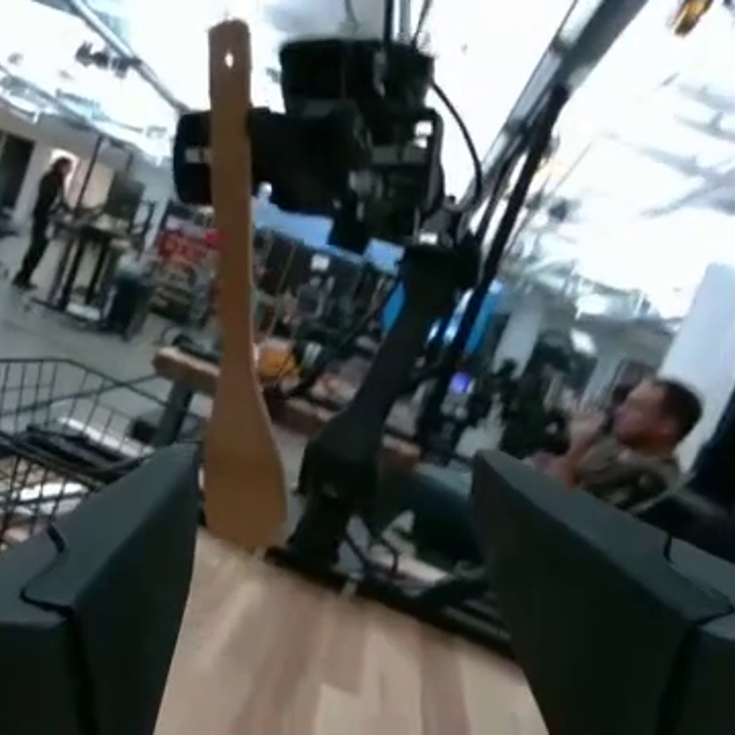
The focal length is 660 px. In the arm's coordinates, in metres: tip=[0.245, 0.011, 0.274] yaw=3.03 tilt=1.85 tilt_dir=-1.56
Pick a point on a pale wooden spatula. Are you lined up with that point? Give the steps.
Pale wooden spatula: pixel (237, 368)
Spot straight below the gripper: below the picture
Error right in the picture ≈ -0.034 m
Error up in the picture ≈ 0.278 m
Picture right, in the arm's axes = (cos(yaw), sin(yaw)) = (cos(3.03), sin(3.03)) = (-0.994, 0.111)
Picture up, in the arm's axes = (-sin(yaw), cos(yaw)) = (-0.111, -0.994)
Move = error right * picture right + error up * picture up = -0.034 * (-0.994, 0.111) + 0.278 * (-0.111, -0.994) = (0.003, -0.280) m
Target = tip + move = (0.245, 0.011) + (0.003, -0.280) = (0.248, -0.269) m
Distance to move = sqrt(0.003^2 + (-0.280)^2) = 0.280 m
Lined up (within 0.02 m)? 0.280 >= 0.02, so no
